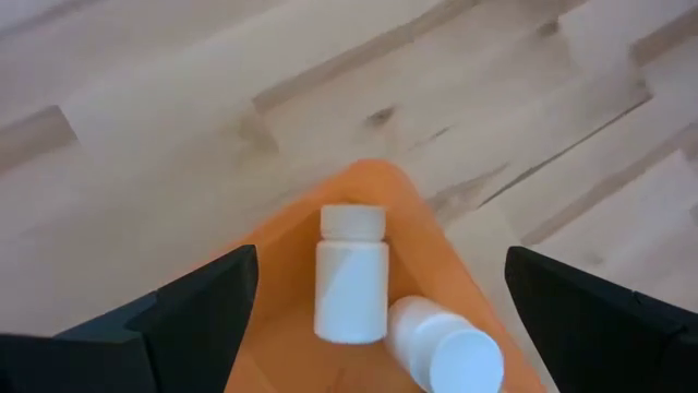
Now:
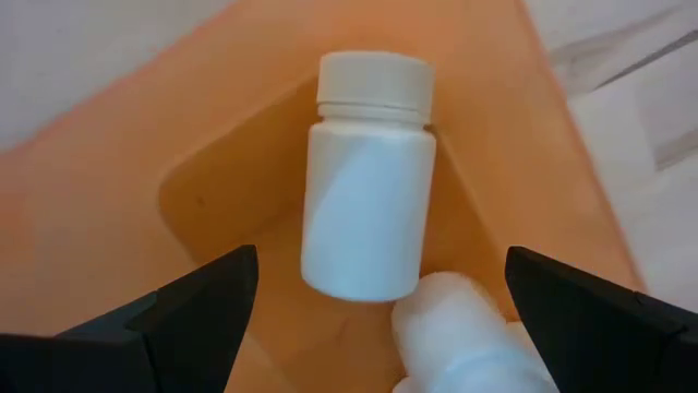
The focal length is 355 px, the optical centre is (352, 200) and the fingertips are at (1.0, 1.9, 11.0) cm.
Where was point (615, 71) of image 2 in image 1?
[488, 196]
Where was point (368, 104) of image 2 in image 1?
[349, 230]
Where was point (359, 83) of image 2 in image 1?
[346, 222]
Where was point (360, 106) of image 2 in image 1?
[345, 231]
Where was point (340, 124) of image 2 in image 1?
[335, 242]
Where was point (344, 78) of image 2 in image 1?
[335, 218]
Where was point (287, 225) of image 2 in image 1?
[296, 310]
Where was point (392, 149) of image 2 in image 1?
[366, 253]
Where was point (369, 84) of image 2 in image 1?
[351, 222]
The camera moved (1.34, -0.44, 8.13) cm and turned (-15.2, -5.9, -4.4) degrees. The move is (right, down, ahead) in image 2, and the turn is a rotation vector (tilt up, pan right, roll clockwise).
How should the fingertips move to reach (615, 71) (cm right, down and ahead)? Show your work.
Match in image 1: (488, 196)
Lens distortion: small
With the camera's turn undone = (488, 196) rotated by (15.2, 5.9, 4.4) degrees = (542, 110)
Disparity in x = 542 - 615 = -73 px
Pixels from centre = 542 - 352 = 190 px
Depth = (focal length * move right - pixels from centre * move ahead) / disparity = (355 * 1.34 - 190 * 8.13) / (-73) = (475.7 - 1544.7) / (-73) = -1069 / (-73) = 14.6 cm
Right of the camera: about 11.0 cm
Down from the camera: about -5.3 cm
Offset = (right, down, depth) - fingertips = (11.0, -5.3, 14.6) - (1.0, 1.9, 11.0) = (10.0, -7.2, 3.6) cm
Would closing now pinch that exact spot? no
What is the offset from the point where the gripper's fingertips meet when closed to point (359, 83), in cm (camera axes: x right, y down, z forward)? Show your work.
Match in image 1: (346, 222)
Lens distortion: small
With the camera's turn undone = (346, 222) rotated by (15.2, 5.9, 4.4) degrees = (385, 128)
Disparity in y = 128 - 83 = 45 px
Pixels from centre = 128 - 200 = -72 px
Depth = (focal length * move down - pixels from centre * move ahead) / disparity = (355 * (-0.44) - (-72) * 8.13) / 45 = (-156.2 - (-585.36)) / 45 = 429.16 / 45 = 9.5 cm
Right of the camera = (x - centre x) * depth / focal length = (359 - 352) * 9.5 / 355 = 0.2 cm
Down from the camera = (y - centre y) * depth / focal length = (83 - 200) * 9.5 / 355 = -3.1 cm
Offset = (right, down, depth) - fingertips = (0.2, -3.1, 9.5) - (1.0, 1.9, 11.0) = (-0.8, -5.0, -1.5) cm
Would closing now pinch that exact spot? no
